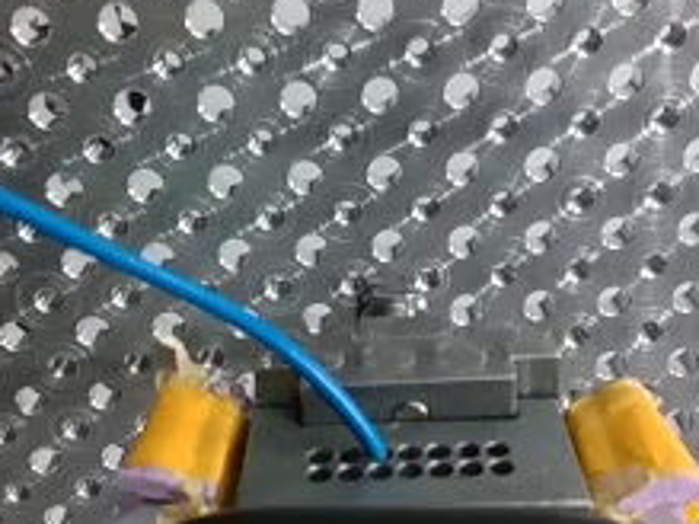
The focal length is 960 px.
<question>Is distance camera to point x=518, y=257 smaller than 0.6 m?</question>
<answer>Yes</answer>
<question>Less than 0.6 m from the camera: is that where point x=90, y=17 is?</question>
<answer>Yes</answer>
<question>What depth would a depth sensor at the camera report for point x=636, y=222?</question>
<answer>Approximately 0.247 m</answer>
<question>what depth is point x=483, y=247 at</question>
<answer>Approximately 0.250 m</answer>
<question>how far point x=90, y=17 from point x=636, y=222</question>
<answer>Approximately 0.144 m</answer>
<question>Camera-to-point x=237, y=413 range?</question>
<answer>Approximately 0.115 m</answer>
